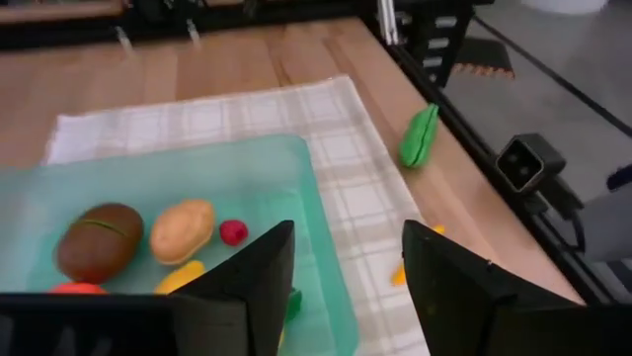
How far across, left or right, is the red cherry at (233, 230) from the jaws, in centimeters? left by 8.3
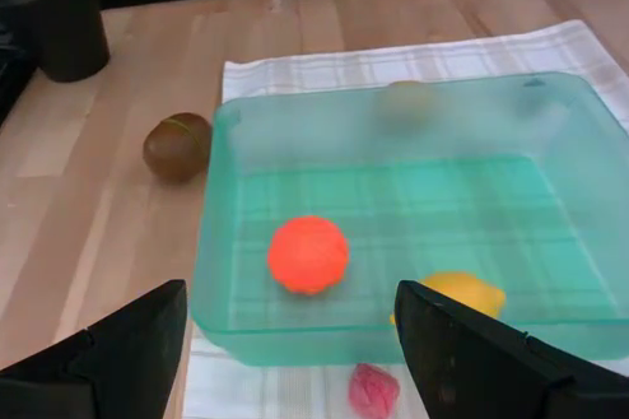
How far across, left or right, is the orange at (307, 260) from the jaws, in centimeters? right by 2.1
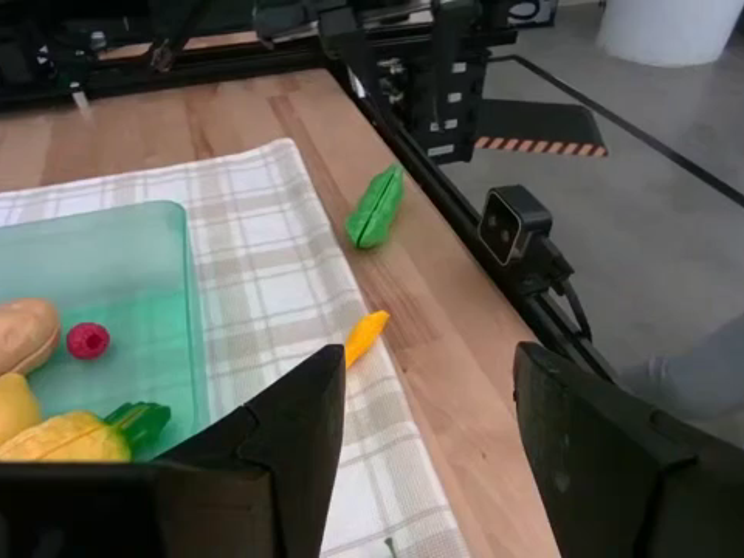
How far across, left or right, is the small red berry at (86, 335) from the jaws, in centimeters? left by 18.4
